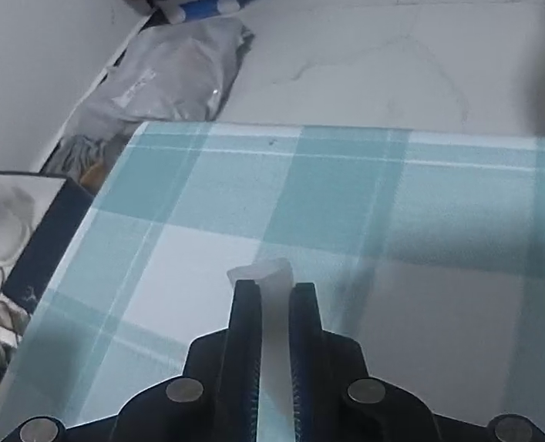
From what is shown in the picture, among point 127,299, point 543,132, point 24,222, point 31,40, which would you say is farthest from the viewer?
point 31,40

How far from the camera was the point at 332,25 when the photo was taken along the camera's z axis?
3.449 ft

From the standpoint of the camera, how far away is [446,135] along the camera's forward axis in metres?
0.254

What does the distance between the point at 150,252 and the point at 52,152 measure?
93.7 cm

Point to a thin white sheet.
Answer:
(274, 279)

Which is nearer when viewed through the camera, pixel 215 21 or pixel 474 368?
pixel 474 368

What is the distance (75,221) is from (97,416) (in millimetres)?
606

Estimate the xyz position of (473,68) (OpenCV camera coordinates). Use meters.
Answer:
(0.389, -0.288, 0.824)

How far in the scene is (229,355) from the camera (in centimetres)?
9.3

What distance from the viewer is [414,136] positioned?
10.37 inches

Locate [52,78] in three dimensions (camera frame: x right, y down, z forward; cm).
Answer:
(-55.8, -34.7, 106.9)

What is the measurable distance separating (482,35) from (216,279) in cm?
85.1

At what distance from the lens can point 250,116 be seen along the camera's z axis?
3.230ft

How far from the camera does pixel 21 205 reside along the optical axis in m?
0.892

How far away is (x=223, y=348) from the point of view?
0.315 ft

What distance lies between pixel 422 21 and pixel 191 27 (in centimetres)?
54.0

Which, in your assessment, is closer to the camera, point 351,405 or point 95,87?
point 351,405

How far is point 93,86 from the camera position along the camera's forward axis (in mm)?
1177
